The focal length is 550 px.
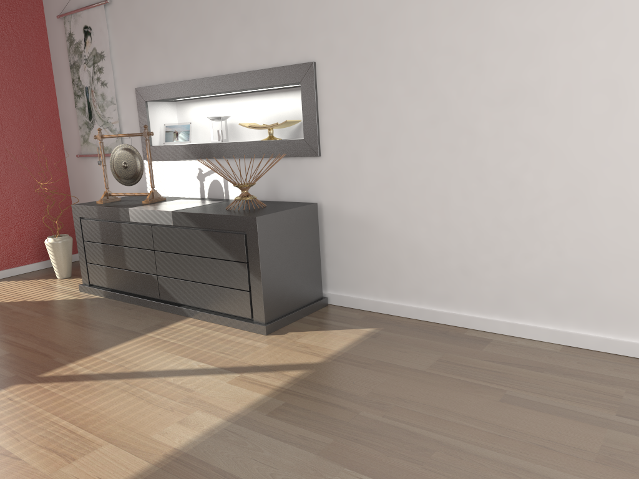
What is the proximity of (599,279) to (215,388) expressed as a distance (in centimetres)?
168

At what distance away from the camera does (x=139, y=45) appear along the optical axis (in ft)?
12.6

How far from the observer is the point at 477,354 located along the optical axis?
2434mm

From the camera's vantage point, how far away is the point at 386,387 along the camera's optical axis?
2.18m

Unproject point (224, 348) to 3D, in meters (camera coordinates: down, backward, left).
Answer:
(0.53, -2.66, 0.45)

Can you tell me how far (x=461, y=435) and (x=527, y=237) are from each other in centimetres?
106

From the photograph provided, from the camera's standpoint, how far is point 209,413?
2051mm

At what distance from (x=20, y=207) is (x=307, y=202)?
2620 millimetres

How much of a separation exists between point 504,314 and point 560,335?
265 millimetres

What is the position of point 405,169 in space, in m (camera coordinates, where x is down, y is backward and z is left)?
(-0.35, -2.80, -0.44)

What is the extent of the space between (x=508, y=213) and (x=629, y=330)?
70 cm

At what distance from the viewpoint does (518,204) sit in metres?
2.50

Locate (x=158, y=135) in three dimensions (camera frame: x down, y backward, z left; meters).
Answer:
(-0.76, -4.01, 1.16)

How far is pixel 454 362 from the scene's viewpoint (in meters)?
2.37

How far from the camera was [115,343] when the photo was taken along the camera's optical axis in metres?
2.82

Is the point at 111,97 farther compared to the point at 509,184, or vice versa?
the point at 111,97

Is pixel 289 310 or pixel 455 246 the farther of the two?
pixel 289 310

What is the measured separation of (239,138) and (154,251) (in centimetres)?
102

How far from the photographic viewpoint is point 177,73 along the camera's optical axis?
3675 millimetres

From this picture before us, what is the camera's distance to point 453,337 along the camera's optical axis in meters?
2.65

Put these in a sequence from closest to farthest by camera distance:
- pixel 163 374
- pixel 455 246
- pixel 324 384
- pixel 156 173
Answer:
pixel 324 384
pixel 163 374
pixel 455 246
pixel 156 173

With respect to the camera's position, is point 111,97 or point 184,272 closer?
point 184,272

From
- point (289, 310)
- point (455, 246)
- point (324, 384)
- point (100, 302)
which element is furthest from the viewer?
point (100, 302)
